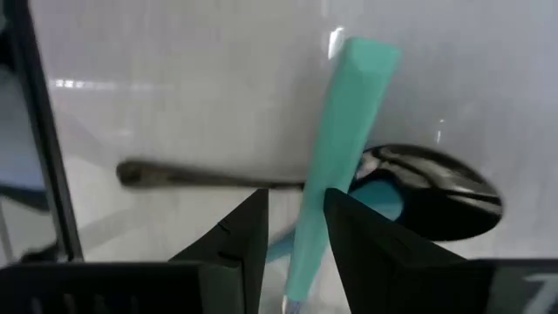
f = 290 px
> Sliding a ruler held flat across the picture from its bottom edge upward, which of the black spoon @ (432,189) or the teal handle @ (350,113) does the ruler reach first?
The black spoon.
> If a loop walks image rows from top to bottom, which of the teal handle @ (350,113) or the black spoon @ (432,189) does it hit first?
The teal handle.
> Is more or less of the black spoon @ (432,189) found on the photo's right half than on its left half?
More.
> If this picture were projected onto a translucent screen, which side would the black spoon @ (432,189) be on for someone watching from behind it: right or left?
Left.
